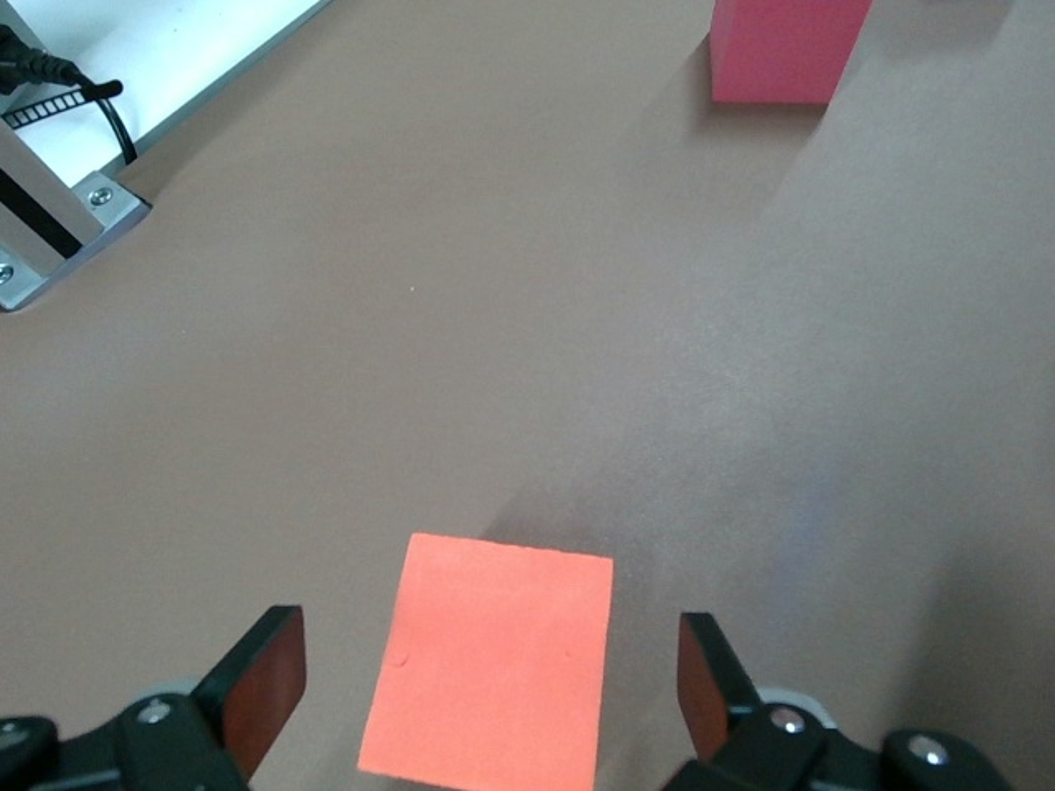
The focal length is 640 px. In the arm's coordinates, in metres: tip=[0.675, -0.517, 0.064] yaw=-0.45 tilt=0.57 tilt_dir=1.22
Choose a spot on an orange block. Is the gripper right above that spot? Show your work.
Orange block: pixel (492, 671)
Going straight down, the gripper lands at: (495, 647)
Gap right in the image ≈ -0.001 m
Gap up in the image ≈ -0.006 m
Image right, in the arm's axes = (cos(yaw), sin(yaw)) = (cos(-0.45), sin(-0.45)) = (0.900, -0.435)
Image up, in the arm's axes = (-sin(yaw), cos(yaw)) = (0.435, 0.900)
Move = gap right * image right + gap up * image up = -0.001 * (0.900, -0.435) + (-0.006) * (0.435, 0.900) = (-0.004, -0.005) m
New position = tip + move = (0.675, -0.517) + (-0.004, -0.005) = (0.671, -0.522) m
Length of the move = sqrt((-0.004)^2 + (-0.005)^2) = 0.006 m
Lined up (within 0.02 m)? 0.006 < 0.02, so yes
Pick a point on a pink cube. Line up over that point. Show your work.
Pink cube: pixel (778, 50)
Going straight down, the gripper lands at: (495, 647)
Gap right in the image ≈ 0.130 m
Gap up in the image ≈ 0.271 m
Image right, in the arm's axes = (cos(yaw), sin(yaw)) = (cos(-0.45), sin(-0.45)) = (0.900, -0.435)
Image up, in the arm's axes = (-sin(yaw), cos(yaw)) = (0.435, 0.900)
Move = gap right * image right + gap up * image up = 0.130 * (0.900, -0.435) + 0.271 * (0.435, 0.900) = (0.235, 0.187) m
New position = tip + move = (0.675, -0.517) + (0.235, 0.187) = (0.910, -0.330) m
Length of the move = sqrt(0.235^2 + 0.187^2) = 0.300 m
Lined up to begin with (within 0.02 m)? 0.300 >= 0.02, so no
